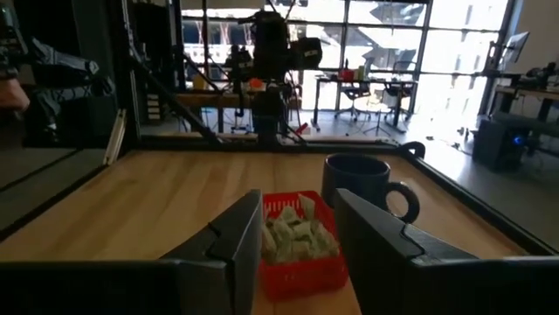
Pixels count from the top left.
Operator: Distance from camera: which is greater, the basket at column 300, row 279 or the sachets at column 293, row 232?
Robot: sachets
Operator: distance from camera to the surface at column 385, row 100 (cm)? Digits only.
Robot: 432
Operator: What's the z-distance of the surface at column 333, row 220 from the camera (cm)? Digits only.
Robot: 37
Operator: Determine the distance from the basket at column 300, row 279 to the sachets at column 293, row 232. Report lengths in cm. Digits only.
Robot: 6
Operator: depth of the surface at column 508, row 282
Report lengths in cm. Digits only.
Robot: 4
Operator: Depth estimate for the surface at column 455, row 130, please. Report lengths in cm. Digits only.
Robot: 388
Operator: Checking: how far is the surface at column 333, row 220 from the surface at column 521, row 73 (cm)? Digits only.
Robot: 425
Operator: I want the one farther from the camera, the surface at column 464, row 89 or the surface at column 521, row 73.
Robot: surface at column 464, row 89
